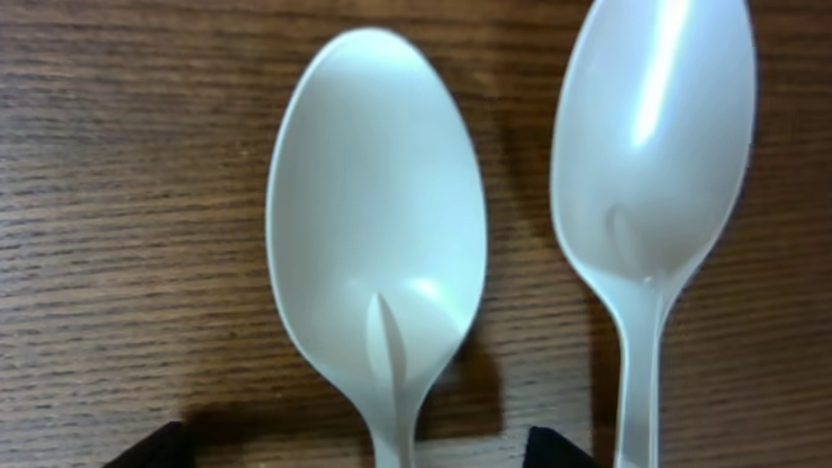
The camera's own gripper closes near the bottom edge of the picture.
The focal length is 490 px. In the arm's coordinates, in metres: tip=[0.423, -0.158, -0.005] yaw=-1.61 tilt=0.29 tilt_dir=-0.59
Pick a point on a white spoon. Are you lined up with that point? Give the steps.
White spoon: at (656, 109)
Spot straight below the gripper: (352, 431)
Error right in the image ~ 0.055 m
Error up in the image ~ 0.064 m
Image right, in the arm's axes = (cos(yaw), sin(yaw)) = (cos(-1.61), sin(-1.61)) = (-0.039, -0.999)
Image up, in the arm's axes = (-sin(yaw), cos(yaw)) = (0.999, -0.039)
Move = error right * image right + error up * image up = 0.055 * (-0.039, -0.999) + 0.064 * (0.999, -0.039) = (0.062, -0.057) m
Target = tip + move = (0.423, -0.158) + (0.062, -0.057) = (0.485, -0.215) m
Length of the move = sqrt(0.062**2 + (-0.057)**2) = 0.084 m
Lined up (within 0.02 m)? 0.084 >= 0.02, so no
